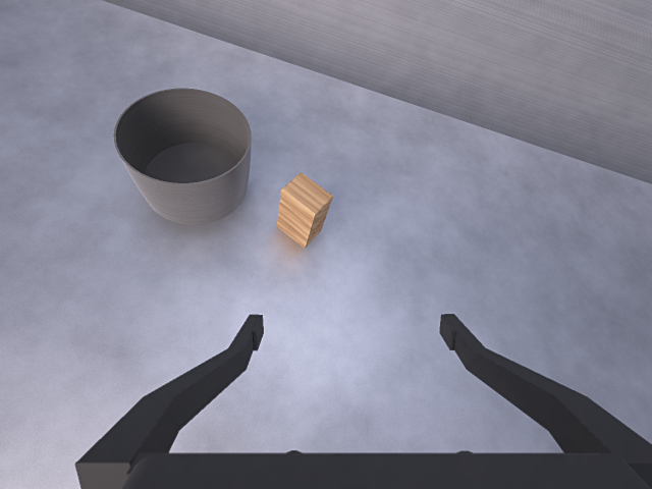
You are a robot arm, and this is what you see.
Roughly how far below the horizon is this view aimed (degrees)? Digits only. 60
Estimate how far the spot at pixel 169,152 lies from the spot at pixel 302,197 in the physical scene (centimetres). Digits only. 15.7
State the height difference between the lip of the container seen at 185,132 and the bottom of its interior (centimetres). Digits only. 6.0
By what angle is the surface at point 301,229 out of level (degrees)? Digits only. 90
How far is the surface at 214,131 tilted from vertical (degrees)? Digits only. 5
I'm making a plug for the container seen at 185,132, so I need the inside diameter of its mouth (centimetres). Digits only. 10.0
